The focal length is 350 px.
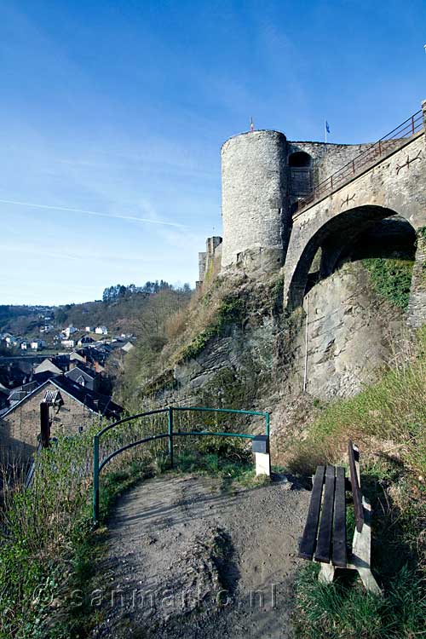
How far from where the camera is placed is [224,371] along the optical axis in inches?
559

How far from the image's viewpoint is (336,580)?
8.83 feet

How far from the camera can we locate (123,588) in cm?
292

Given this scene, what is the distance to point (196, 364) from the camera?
1401 centimetres

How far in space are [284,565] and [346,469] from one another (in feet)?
6.23

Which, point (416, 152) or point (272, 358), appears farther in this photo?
point (272, 358)

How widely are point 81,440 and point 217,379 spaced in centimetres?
941

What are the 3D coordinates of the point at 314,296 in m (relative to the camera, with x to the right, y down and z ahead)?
(4.05, -0.93, 14.05)

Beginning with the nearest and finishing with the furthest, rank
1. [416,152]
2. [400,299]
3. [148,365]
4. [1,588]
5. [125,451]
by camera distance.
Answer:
[1,588]
[125,451]
[416,152]
[400,299]
[148,365]

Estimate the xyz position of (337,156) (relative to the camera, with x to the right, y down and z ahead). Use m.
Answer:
(5.84, -7.63, 16.50)

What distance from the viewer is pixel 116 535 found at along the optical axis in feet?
12.1

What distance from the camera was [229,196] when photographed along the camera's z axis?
16422mm

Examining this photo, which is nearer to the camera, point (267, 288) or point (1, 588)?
point (1, 588)

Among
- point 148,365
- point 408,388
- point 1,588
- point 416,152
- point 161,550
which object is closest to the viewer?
point 1,588

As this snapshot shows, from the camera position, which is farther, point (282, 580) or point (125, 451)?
point (125, 451)

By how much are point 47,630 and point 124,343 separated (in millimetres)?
77668

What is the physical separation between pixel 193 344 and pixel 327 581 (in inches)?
459

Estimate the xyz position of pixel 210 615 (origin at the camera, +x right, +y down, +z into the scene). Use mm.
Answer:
(-16, 2251, 2684)

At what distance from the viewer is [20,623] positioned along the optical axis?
259cm

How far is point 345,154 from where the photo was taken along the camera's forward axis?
53.9 ft

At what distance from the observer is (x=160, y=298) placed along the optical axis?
3003 cm

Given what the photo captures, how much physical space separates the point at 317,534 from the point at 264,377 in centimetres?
1137

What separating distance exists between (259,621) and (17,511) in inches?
98.6
